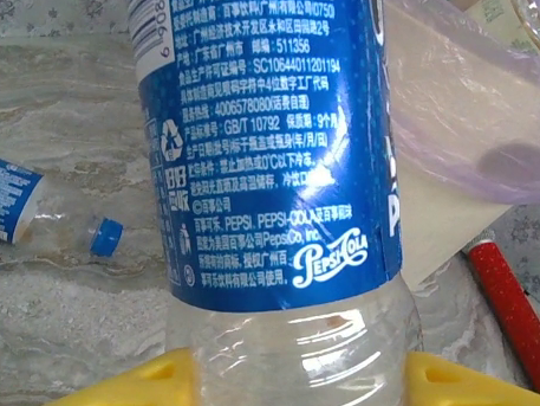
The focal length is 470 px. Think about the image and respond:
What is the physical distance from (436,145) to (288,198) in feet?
0.537

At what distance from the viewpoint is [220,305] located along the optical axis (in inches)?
2.97

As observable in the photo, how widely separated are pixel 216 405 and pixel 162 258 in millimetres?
361

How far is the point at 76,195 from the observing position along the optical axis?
1.261ft

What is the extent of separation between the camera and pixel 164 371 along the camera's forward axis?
0.083 meters

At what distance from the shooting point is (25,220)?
0.356 meters

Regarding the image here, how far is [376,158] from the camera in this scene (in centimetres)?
7.9

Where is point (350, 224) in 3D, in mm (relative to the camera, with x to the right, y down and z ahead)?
(13, 3, 75)

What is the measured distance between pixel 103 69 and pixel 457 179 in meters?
0.500

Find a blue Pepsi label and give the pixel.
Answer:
(275, 158)

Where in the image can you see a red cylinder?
(518, 317)

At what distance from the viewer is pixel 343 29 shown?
7.4 centimetres

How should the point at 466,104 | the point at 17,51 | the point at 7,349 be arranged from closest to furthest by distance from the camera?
the point at 466,104
the point at 7,349
the point at 17,51

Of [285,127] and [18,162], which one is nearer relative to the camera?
[285,127]

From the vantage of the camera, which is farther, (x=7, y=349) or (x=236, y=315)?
(x=7, y=349)

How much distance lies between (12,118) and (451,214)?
0.432 m

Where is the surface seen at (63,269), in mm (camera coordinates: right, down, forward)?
(-168, 54, 385)

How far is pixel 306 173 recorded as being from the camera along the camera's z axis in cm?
7.2

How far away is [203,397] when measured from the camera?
8.0 centimetres
